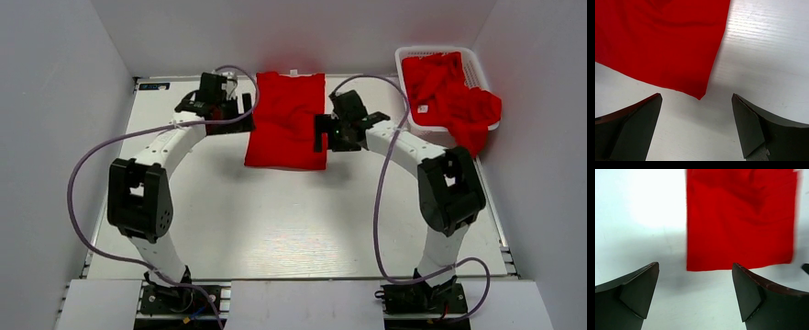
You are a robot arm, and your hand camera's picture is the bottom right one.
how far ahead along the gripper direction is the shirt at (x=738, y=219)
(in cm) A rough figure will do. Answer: Roughly 14 cm.
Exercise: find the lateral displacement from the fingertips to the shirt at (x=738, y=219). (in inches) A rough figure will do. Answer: 3 in right or so.
